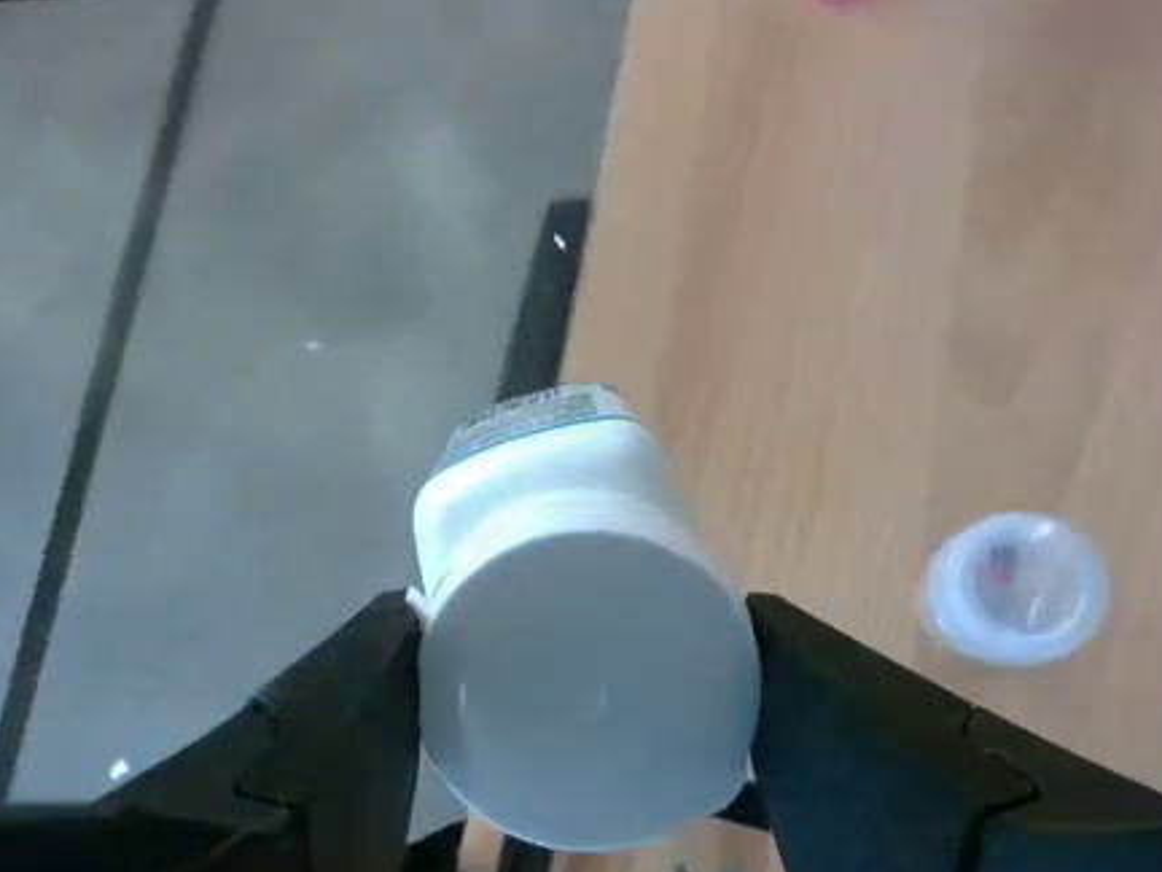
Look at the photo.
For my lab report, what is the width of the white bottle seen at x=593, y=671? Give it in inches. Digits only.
1.3

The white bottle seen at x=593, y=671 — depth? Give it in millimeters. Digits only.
90

